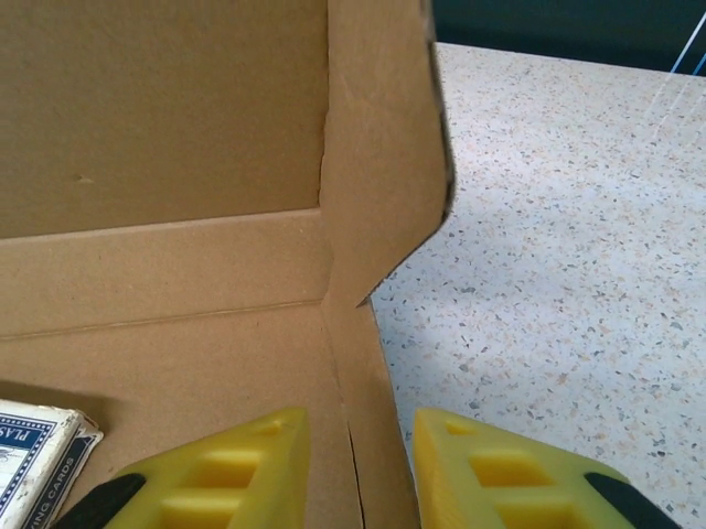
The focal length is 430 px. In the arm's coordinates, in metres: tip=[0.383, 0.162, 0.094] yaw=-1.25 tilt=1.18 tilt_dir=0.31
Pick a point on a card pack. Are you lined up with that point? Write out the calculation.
Card pack: at (34, 457)
Going straight down, the gripper lands at: (354, 513)
Offset right in the image ≈ -0.110 m
Offset up in the image ≈ 0.012 m
Image right, in the arm's axes = (cos(yaw), sin(yaw)) = (cos(-1.25), sin(-1.25)) = (0.315, -0.949)
Image up, in the arm's axes = (-sin(yaw), cos(yaw)) = (0.949, 0.315)
Move = offset right × image right + offset up × image up = -0.110 × (0.315, -0.949) + 0.012 × (0.949, 0.315) = (-0.023, 0.108) m
New position = tip + move = (0.383, 0.162) + (-0.023, 0.108) = (0.360, 0.270) m
Distance to move = √((-0.023)² + 0.108²) = 0.110 m
Lined up (within 0.02 m)? 0.110 ≥ 0.02, so no
